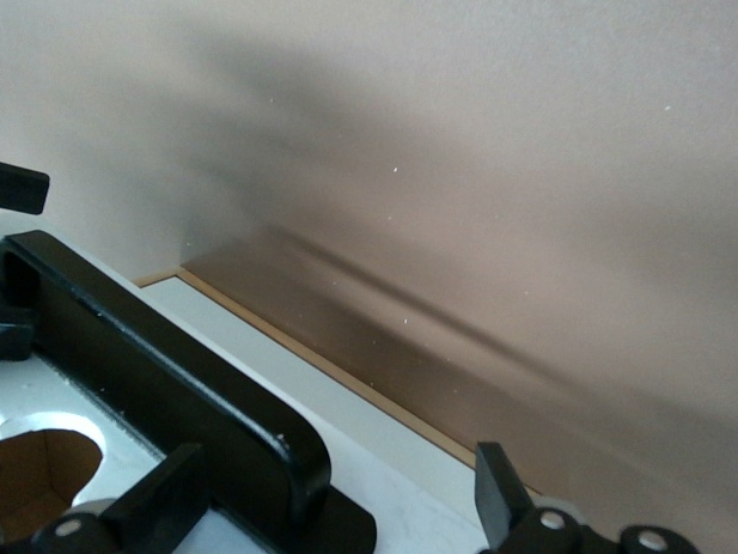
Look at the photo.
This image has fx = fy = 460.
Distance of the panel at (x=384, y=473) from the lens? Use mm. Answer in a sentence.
The panel at (x=384, y=473) is at a depth of 174 mm.
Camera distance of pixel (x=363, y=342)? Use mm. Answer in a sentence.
The depth of pixel (x=363, y=342) is 309 mm.
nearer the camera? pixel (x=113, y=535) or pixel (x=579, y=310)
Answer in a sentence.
Between pixel (x=579, y=310) and pixel (x=113, y=535), the nearer to the camera turns out to be pixel (x=113, y=535).
